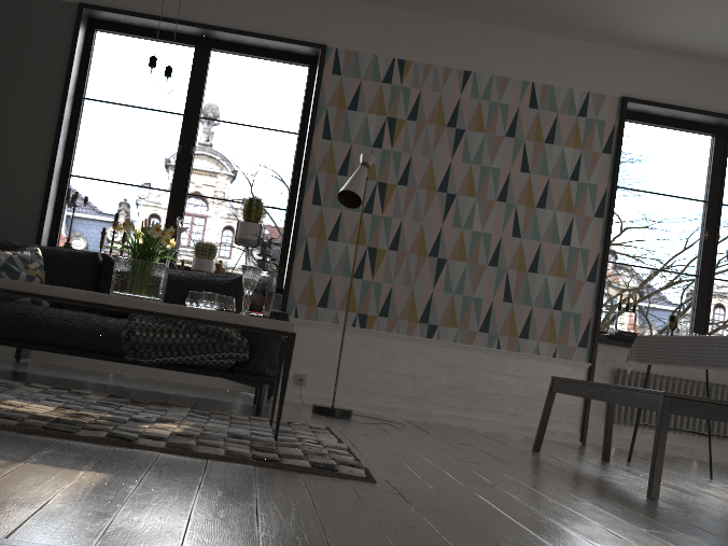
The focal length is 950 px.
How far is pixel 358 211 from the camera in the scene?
6.99 m

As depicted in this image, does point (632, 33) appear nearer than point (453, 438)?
No

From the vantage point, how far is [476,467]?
427cm

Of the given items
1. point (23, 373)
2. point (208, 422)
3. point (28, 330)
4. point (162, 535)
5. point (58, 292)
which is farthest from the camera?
point (23, 373)

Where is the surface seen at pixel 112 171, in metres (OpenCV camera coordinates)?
(-9.94, -4.00, 37.21)

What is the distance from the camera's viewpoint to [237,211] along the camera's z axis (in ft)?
124

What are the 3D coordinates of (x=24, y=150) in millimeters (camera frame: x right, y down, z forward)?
(-2436, -880, 6717)

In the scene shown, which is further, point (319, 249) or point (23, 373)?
point (319, 249)

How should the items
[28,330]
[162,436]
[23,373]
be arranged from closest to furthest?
[162,436] < [28,330] < [23,373]

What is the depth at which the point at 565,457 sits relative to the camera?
223 inches

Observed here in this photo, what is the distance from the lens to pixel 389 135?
7057 mm

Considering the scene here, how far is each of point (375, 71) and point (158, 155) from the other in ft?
104

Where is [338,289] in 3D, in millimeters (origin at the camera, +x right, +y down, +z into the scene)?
(-186, 117, 6938)

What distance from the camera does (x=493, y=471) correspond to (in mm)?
4241

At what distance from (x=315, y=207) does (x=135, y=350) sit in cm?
229

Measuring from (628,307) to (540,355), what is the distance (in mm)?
809

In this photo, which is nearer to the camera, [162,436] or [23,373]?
[162,436]

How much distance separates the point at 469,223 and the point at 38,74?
332 cm

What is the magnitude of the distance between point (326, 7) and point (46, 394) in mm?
3892

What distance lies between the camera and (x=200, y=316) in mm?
3892

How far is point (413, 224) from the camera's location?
23.1 feet

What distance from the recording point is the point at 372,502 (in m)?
2.83

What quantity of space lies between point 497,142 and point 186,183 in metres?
2.34
